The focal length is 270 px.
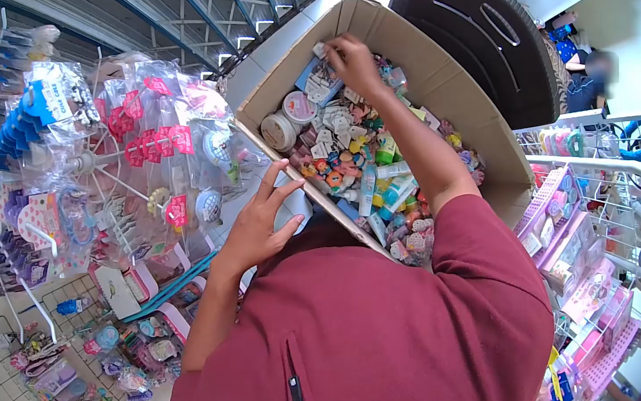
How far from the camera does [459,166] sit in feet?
1.256

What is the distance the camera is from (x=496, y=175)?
0.586 metres

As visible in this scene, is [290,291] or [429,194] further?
[429,194]

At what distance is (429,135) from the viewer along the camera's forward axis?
39.9cm

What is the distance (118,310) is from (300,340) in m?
0.877

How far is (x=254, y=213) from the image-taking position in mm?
396

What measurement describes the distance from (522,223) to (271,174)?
0.572m

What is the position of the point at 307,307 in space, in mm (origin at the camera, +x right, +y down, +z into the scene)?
(-11, 115, 277)

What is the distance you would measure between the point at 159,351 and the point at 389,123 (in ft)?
3.402

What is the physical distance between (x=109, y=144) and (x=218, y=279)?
12.47 inches

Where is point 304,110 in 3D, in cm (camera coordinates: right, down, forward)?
(-3.3, -20.1, 59.2)

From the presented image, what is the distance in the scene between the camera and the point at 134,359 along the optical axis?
0.713 m

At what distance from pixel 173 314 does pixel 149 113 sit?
730 mm

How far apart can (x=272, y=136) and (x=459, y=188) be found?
0.402 metres

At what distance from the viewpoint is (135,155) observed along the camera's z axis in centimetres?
35.3

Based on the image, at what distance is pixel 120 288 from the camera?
71.9 cm

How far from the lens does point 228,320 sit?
383mm

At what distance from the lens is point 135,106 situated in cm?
33.9

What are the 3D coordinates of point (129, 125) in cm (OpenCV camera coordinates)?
(-30.7, -11.8, 34.9)
